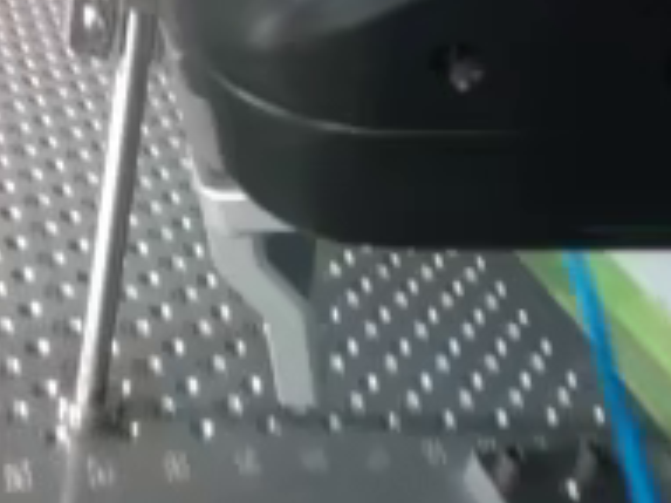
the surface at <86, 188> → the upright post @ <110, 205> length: 153 mm
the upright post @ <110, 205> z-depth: 272 mm
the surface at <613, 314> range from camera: 429 mm
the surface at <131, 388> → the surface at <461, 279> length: 157 mm
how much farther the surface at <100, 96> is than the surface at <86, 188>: 81 mm
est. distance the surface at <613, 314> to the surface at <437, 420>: 126 mm
